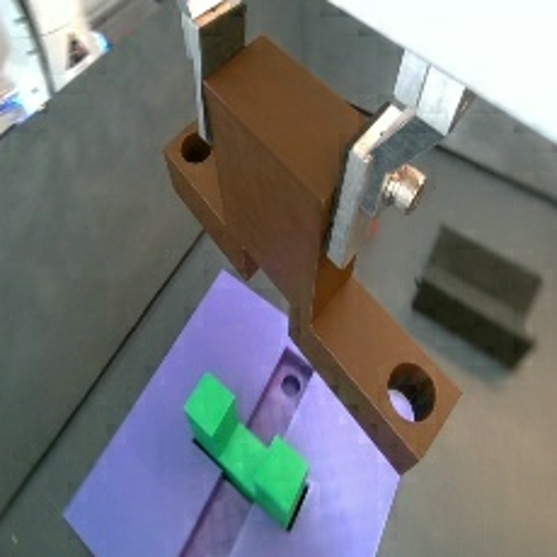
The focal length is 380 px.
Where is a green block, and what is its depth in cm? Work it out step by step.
Location: (279, 480)
Endpoints: (258, 470), (301, 492)
Apparent span = sqrt((301 - 258)**2 + (492 - 470)**2) = 48 px
Real span ~ 3.3 cm
Distance = focal length * real span / apparent span = 380 * 3.3 / 48 = 26.1 cm
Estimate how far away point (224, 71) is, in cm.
15.4
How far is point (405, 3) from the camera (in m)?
0.068
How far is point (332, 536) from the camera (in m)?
0.308
